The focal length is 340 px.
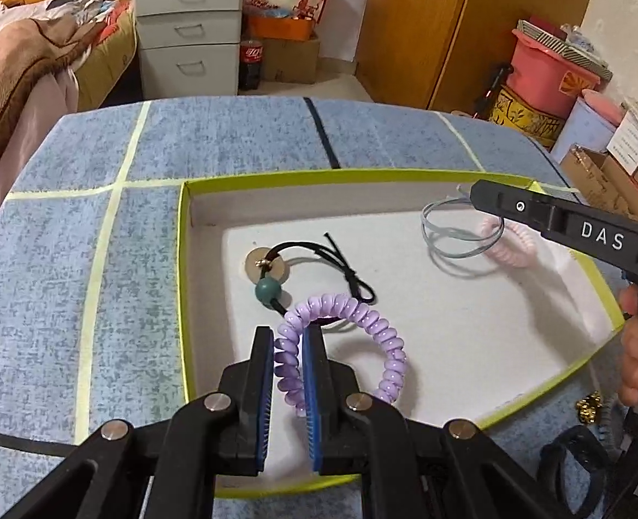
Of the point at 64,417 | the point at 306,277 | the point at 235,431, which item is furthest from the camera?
the point at 306,277

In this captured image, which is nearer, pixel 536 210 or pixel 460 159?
pixel 536 210

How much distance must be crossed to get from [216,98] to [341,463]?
310 mm

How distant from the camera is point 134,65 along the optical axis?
98.5 centimetres

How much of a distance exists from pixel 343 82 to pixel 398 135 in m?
1.47

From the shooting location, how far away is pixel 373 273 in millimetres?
189

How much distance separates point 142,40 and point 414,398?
1295 mm

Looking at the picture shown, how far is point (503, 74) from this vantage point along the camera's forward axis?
2.806 feet

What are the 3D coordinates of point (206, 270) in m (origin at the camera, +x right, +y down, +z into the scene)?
(-0.059, 0.006, 0.169)

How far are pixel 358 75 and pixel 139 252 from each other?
1.72m

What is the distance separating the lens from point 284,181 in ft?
0.61

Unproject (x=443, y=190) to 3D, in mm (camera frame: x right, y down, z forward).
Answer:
(89, -48, 224)

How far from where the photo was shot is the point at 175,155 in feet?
0.73

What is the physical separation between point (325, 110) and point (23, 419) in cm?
32.5

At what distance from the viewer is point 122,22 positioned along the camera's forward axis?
78.6cm

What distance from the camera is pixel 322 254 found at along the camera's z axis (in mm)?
183

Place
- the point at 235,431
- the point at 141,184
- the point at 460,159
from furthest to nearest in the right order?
the point at 460,159 → the point at 141,184 → the point at 235,431

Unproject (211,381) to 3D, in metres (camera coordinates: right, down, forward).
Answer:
(-0.046, 0.053, 0.134)

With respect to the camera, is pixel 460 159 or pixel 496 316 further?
pixel 460 159

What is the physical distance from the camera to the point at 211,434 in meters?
0.07

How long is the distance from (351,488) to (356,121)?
28.3 centimetres

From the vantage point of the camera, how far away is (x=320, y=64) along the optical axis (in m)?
1.56
